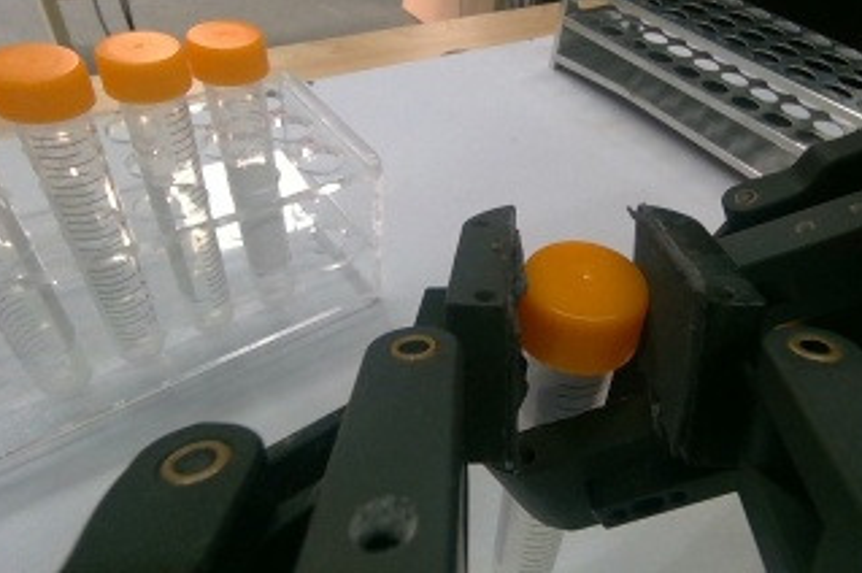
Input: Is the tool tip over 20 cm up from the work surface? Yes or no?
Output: No
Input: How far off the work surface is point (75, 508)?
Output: 0.0 cm
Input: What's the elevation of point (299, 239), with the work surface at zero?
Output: 4.4 cm
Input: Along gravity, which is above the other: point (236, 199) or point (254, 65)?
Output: Point (254, 65)
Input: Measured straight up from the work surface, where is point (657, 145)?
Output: 0.0 cm
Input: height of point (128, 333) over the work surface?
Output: 3.0 cm
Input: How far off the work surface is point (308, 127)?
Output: 7.2 cm
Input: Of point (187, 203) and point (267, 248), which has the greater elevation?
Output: Point (187, 203)
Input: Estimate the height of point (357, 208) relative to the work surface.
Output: 5.5 cm
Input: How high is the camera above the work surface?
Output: 19.8 cm
